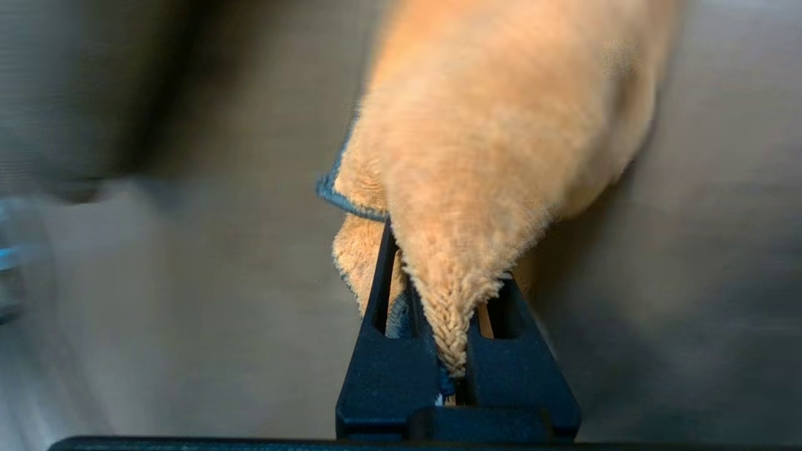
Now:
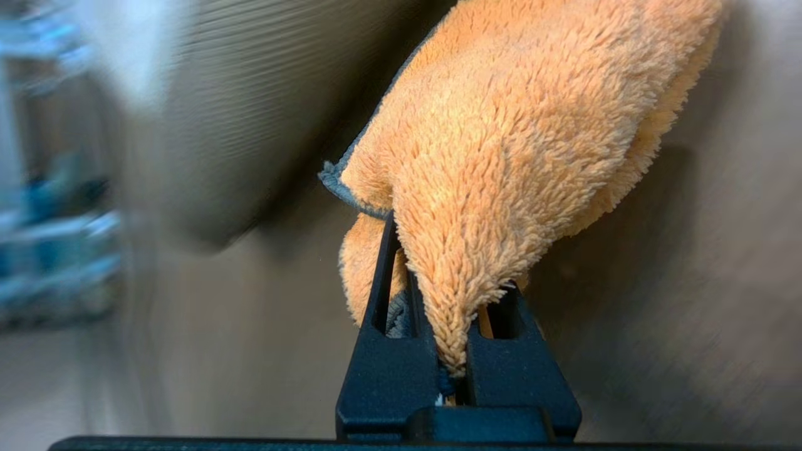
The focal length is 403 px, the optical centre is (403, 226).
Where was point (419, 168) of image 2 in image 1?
moved
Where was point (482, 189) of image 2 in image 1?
moved
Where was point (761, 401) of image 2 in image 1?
[622, 251]
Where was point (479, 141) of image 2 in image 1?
moved
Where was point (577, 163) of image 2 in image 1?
moved
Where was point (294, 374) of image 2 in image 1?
[209, 332]
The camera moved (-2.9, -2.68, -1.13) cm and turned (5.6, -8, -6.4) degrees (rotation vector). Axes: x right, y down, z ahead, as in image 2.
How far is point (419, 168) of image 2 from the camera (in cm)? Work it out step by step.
Match in image 1: it moved, so can't triangulate
Estimated depth ≈ 9.5 cm
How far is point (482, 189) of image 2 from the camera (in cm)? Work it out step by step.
Match in image 1: it moved, so can't triangulate
Estimated depth ≈ 8.7 cm
